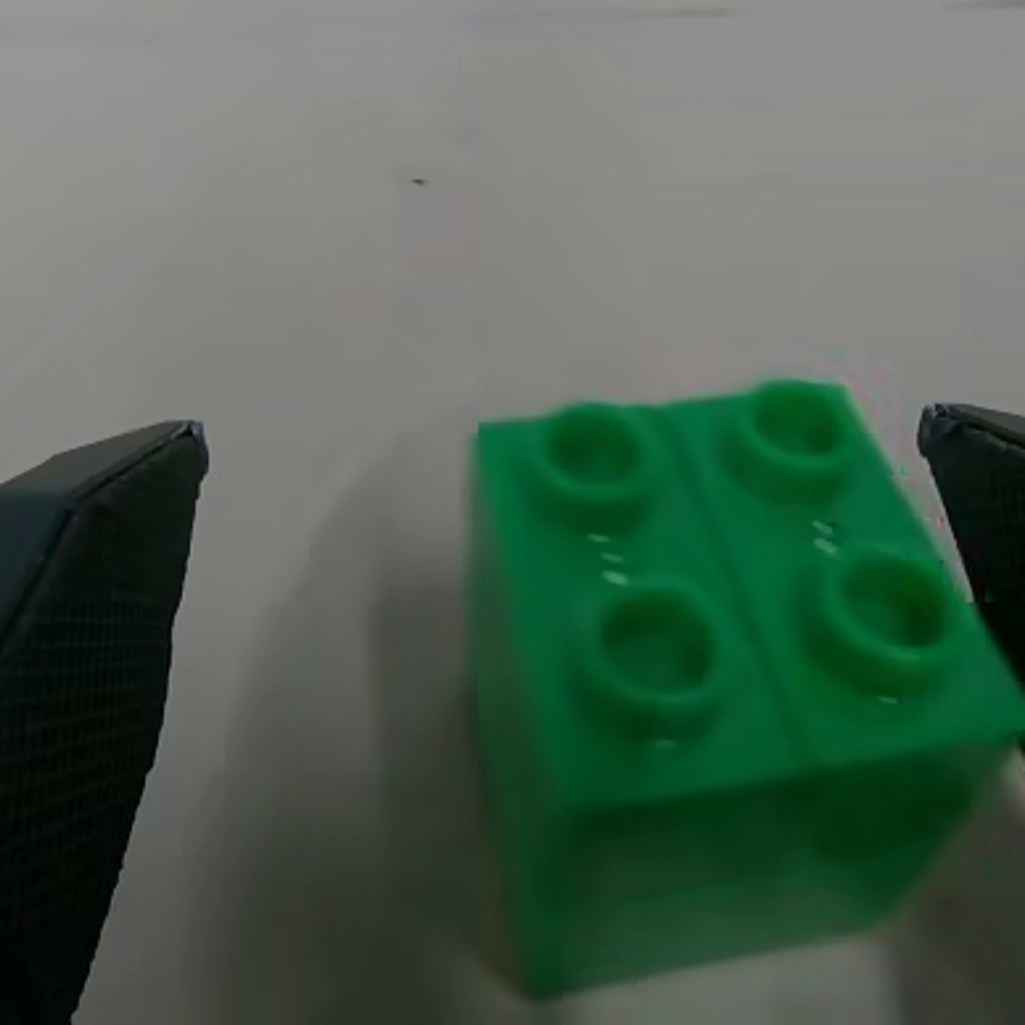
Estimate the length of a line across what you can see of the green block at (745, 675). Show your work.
True size ≈ 4.7 cm
Endpoints: (694, 402), (795, 942)
Size in pixels = √((795 − 694)² + (942 − 402)²) = 549 px
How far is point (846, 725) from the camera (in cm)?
6.9
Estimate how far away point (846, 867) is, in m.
0.081
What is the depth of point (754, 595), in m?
0.075
